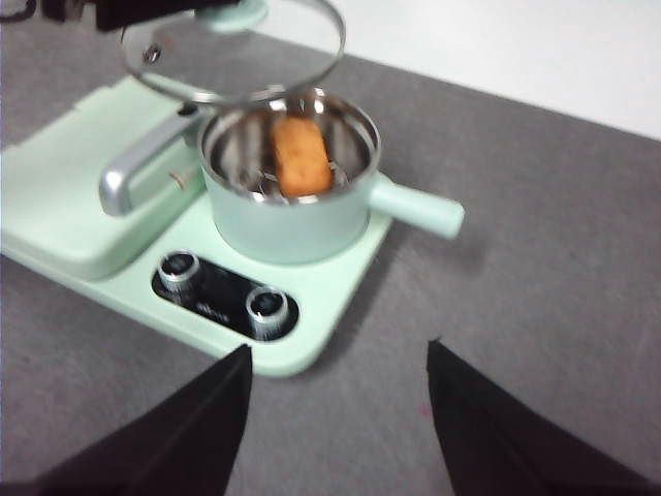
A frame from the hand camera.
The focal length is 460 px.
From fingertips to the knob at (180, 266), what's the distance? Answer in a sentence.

From the end effector fingertips to the knob at (180, 266) it is 295 millimetres.

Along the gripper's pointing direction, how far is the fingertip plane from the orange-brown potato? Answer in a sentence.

The along-axis distance from the fingertips to the orange-brown potato works out to 284 millimetres.

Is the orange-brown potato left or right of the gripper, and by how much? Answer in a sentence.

Measured sideways from the fingers, the position of the orange-brown potato is 30 millimetres left.

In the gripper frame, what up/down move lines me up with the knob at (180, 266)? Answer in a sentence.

The up/down move of the end effector in its own frame that lines it up with the knob at (180, 266) is 83 millimetres down.

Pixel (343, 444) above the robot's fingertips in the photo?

No.

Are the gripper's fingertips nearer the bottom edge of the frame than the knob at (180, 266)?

Yes.

